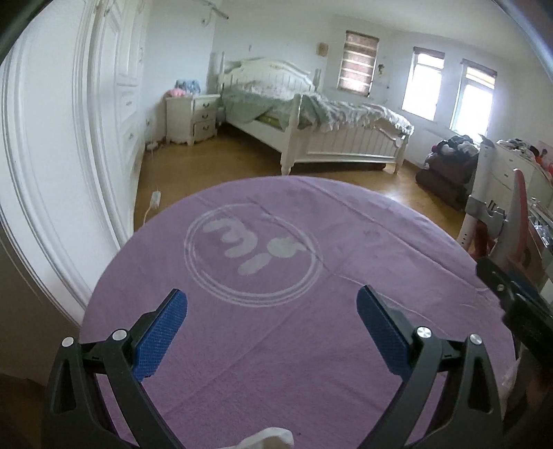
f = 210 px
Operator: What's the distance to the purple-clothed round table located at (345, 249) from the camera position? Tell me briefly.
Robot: 0.25 m, roughly.
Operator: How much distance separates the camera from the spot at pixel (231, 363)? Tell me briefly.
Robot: Its depth is about 0.13 m.
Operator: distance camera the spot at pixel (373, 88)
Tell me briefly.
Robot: Depth: 3.26 m.
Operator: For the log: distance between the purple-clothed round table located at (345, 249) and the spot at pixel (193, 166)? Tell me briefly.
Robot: Best guess: 1.85 m.
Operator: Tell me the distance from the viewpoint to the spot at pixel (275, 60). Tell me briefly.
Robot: 2.79 m.
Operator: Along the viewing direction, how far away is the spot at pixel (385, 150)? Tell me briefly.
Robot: Close to 2.20 m.
